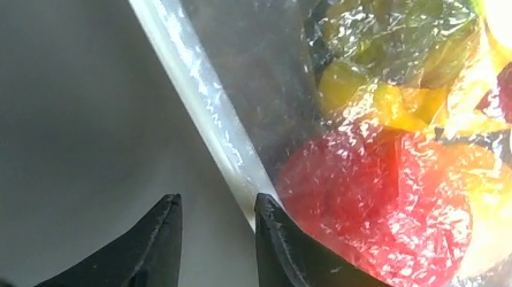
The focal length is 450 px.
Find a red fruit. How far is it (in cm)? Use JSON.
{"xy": [371, 192], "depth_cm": 16.1}
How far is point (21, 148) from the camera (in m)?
0.14
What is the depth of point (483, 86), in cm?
15.2
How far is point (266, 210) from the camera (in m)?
0.14
